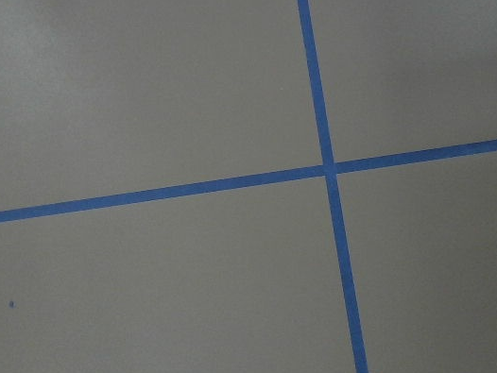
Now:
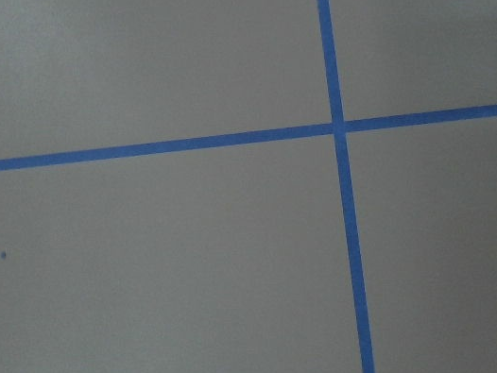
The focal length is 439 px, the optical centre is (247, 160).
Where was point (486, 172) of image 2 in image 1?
[473, 208]
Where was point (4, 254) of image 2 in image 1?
[12, 303]
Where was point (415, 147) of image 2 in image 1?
[403, 186]
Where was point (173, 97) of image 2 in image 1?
[171, 145]
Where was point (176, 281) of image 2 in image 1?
[177, 323]
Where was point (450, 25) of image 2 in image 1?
[431, 68]
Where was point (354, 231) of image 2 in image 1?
[349, 269]
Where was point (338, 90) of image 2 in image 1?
[328, 133]
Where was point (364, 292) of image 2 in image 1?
[360, 328]
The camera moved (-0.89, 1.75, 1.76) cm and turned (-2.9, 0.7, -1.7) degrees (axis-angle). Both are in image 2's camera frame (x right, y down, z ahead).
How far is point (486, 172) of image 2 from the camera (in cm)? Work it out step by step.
In image 1: (473, 208)
Lens distortion: small
Without the rotation = (473, 208) rotated by (2.9, -0.7, 1.7) degrees = (464, 192)
Parallax in x = 464 - 486 = -22 px
Pixels from centre = 464 - 247 = 217 px
Depth = (focal length * move right - pixels from centre * move ahead) / parallax = (439 * (-0.89) - 217 * 1.76) / (-22) = (-390.71 - 381.92) / (-22) = -772.63 / (-22) = 35.1 cm
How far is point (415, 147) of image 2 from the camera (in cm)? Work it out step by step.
In image 1: (403, 186)
Lens distortion: small
Without the rotation = (403, 186) rotated by (2.9, -0.7, 1.7) degrees = (396, 168)
Parallax in y = 168 - 147 = 21 px
Pixels from centre = 168 - 160 = 8 px
Depth = (focal length * move down - pixels from centre * move ahead) / parallax = (439 * 1.75 - 8 * 1.76) / 21 = (768.25 - 14.08) / 21 = 754.17 / 21 = 35.9 cm
